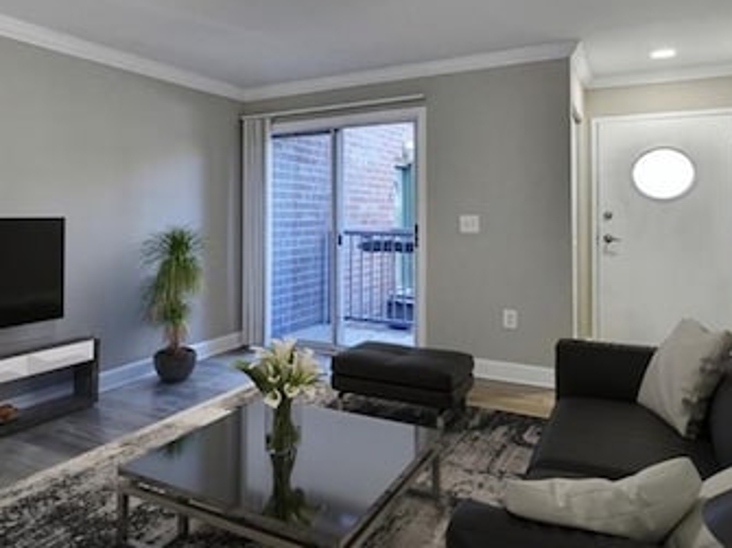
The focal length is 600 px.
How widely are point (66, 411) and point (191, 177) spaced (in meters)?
2.21

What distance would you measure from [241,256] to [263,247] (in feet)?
0.87

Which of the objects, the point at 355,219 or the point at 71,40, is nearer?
the point at 71,40

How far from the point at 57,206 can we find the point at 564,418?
3198 millimetres

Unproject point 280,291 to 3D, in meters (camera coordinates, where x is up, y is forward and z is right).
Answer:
(-0.15, 5.63, -0.84)

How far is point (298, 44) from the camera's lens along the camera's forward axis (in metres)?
4.11

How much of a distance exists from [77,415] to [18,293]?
858 mm

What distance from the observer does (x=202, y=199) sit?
16.7 ft

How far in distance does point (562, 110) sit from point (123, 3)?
3098 millimetres

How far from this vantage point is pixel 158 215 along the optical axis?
15.1 ft

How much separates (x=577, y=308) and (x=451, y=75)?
6.93 feet

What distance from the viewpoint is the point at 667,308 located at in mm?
5678

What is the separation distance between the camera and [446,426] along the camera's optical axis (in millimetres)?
3768

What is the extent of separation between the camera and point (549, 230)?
4.61 metres

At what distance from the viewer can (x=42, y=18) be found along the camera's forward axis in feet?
10.7

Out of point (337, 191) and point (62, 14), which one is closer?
point (62, 14)

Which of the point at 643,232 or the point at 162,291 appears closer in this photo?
the point at 162,291

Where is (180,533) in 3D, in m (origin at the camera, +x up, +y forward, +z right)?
(-1.01, 2.36, -0.74)

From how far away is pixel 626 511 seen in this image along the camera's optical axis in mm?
1393

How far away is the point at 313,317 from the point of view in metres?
5.71

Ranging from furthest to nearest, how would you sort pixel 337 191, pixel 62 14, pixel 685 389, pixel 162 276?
pixel 337 191 > pixel 162 276 > pixel 62 14 > pixel 685 389

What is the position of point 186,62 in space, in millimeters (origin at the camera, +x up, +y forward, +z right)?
(1684, 4415, -1426)

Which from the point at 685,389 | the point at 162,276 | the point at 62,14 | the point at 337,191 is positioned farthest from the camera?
the point at 337,191
